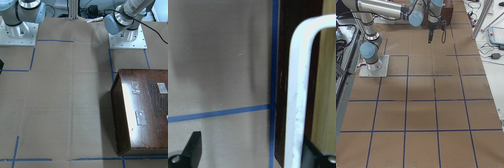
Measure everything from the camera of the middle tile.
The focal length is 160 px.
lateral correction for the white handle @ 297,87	right
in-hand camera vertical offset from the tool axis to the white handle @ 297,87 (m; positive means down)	-0.040
